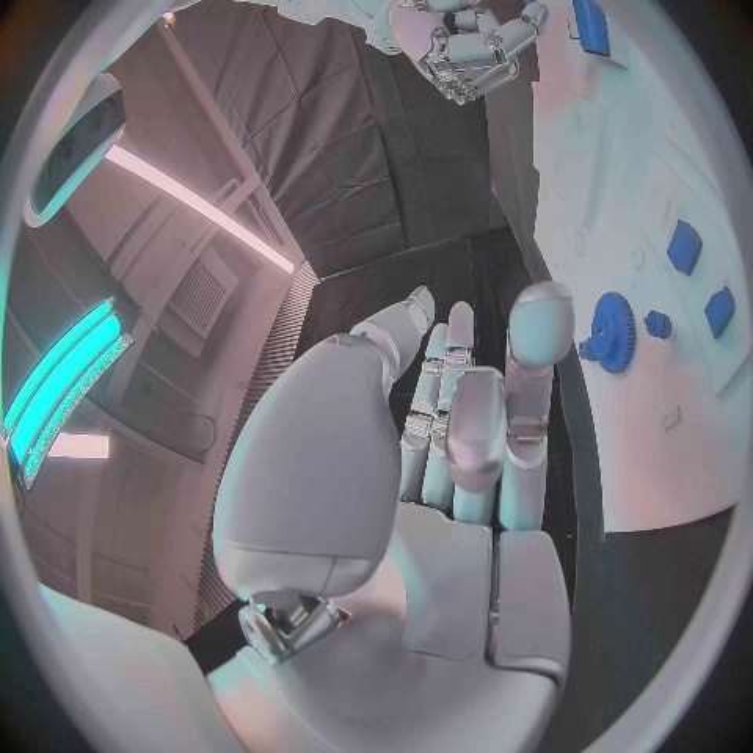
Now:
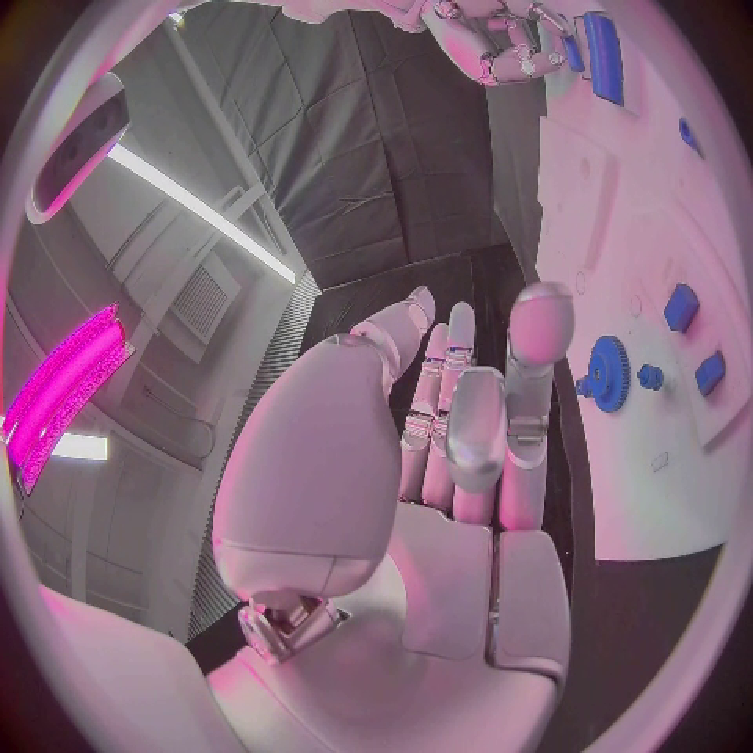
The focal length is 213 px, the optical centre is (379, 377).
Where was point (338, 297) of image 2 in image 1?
[336, 285]
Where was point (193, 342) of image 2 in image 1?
[192, 337]
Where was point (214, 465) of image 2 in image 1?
[216, 458]
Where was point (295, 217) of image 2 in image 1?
[292, 205]
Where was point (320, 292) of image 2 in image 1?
[318, 281]
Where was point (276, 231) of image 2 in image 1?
[273, 222]
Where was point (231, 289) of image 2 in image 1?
[229, 282]
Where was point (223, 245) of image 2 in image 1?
[220, 238]
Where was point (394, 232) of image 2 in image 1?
[392, 218]
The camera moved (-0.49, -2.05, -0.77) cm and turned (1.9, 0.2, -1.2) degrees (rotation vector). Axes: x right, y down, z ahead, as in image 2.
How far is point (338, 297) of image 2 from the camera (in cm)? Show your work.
Match in image 1: (336, 285)
Lens distortion: too large to triangulate
Estimated depth: about 137.2 cm
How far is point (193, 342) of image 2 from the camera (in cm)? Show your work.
Match in image 1: (192, 337)
Lens distortion: too large to triangulate
Estimated depth: about 125.4 cm
